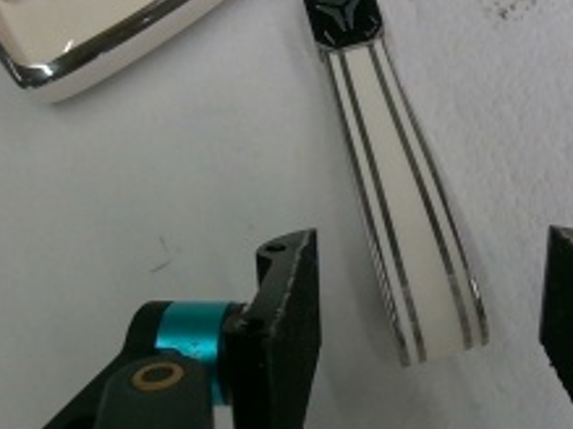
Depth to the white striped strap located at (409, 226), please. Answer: 11.6 cm.
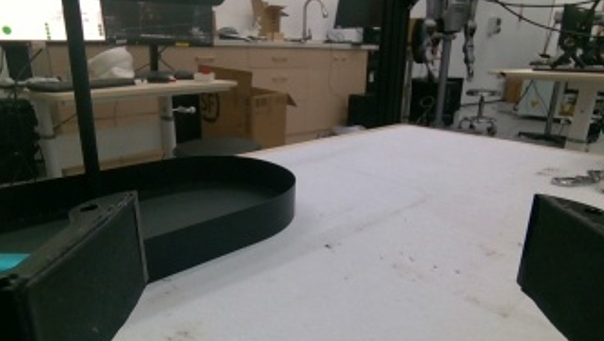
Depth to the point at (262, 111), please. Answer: 234.3 cm.
